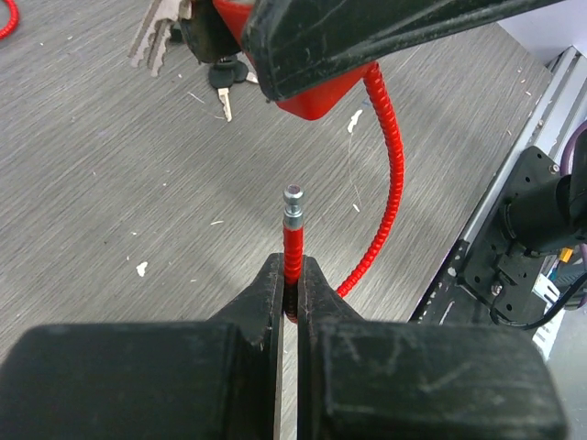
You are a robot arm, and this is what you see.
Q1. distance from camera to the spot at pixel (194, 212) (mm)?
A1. ~283 mm.

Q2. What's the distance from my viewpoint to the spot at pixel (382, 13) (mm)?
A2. ~66 mm.

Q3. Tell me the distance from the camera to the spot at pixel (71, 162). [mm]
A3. ~268 mm.

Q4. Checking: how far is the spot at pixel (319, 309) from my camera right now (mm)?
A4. ~88 mm.

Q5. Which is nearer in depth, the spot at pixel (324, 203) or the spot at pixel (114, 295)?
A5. The spot at pixel (114, 295).

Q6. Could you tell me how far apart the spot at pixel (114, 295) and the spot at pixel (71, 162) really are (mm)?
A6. ~106 mm.

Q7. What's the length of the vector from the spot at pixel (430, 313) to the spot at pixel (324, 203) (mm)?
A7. ~135 mm.

